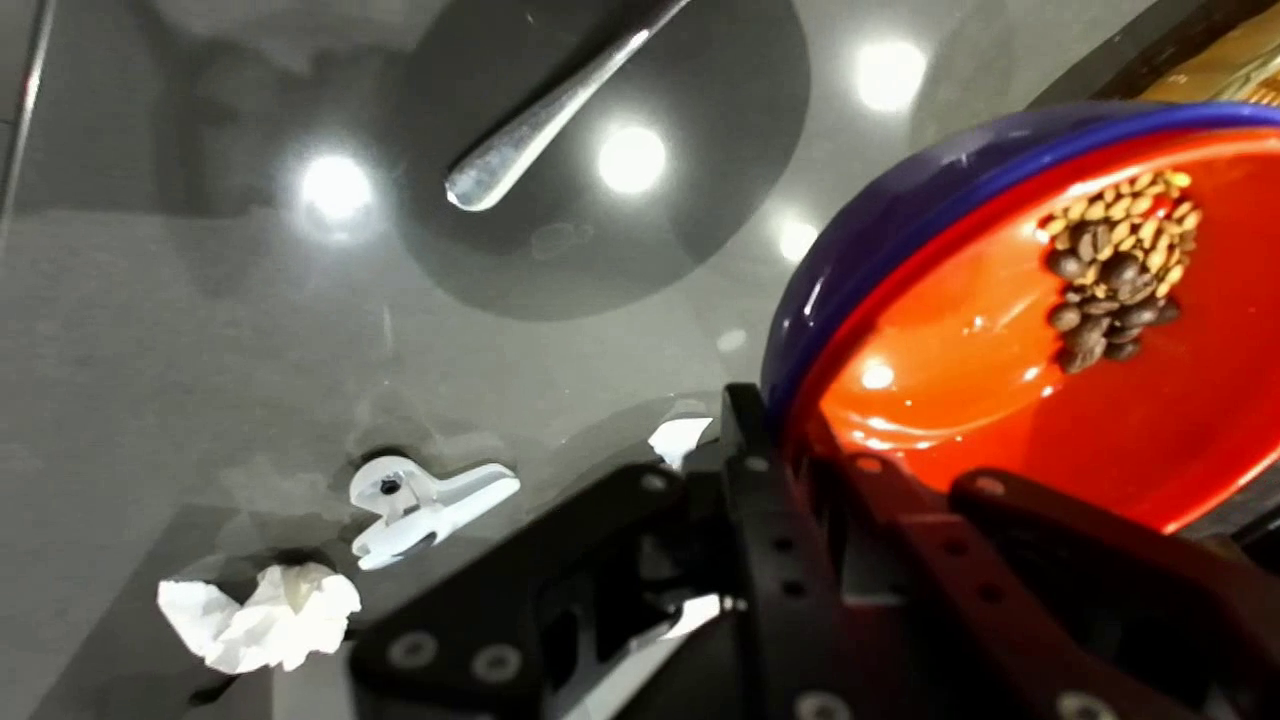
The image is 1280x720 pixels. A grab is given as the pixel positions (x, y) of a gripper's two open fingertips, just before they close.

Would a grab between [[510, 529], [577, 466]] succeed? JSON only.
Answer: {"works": false, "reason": "misses"}

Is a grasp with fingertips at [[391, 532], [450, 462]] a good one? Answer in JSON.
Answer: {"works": true}

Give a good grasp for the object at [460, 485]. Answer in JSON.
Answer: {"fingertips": [[344, 530], [422, 453]]}

